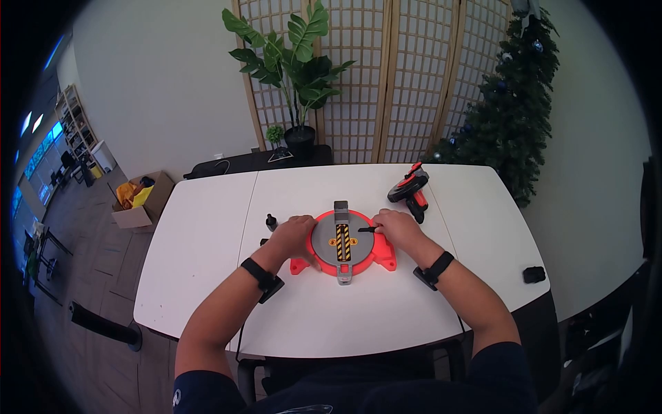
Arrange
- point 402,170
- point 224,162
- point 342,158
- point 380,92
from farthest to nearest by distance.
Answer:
point 342,158 → point 224,162 → point 380,92 → point 402,170

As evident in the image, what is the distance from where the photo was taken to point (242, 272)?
33.8 cm

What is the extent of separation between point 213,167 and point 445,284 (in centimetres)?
137.0

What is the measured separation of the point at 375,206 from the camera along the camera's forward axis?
0.609 m

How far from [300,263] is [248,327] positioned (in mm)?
206

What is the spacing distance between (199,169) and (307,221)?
108.2 cm

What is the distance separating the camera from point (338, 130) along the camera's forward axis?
4.123 feet

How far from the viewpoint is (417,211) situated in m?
0.533

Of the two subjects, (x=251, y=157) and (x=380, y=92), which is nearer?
(x=380, y=92)

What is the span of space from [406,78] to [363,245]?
102.6 cm

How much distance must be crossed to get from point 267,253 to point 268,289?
0.069 m

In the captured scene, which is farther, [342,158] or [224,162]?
[342,158]

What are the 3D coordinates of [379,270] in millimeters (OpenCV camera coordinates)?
(108, 146, 497)

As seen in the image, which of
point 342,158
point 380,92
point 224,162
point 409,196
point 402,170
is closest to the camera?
point 409,196

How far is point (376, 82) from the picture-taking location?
1.015m

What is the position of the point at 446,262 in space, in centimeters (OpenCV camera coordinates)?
(21.0, 9.9, 35.4)

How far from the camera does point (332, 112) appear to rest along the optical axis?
3.822 feet

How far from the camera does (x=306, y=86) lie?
0.813 metres

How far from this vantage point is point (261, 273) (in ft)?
1.144

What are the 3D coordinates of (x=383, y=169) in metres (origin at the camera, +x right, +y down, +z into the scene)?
(0.167, -0.144, 0.725)

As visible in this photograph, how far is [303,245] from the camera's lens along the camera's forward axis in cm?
44.1

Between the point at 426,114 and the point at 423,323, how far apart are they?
48.16 inches

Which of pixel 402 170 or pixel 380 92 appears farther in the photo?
pixel 380 92
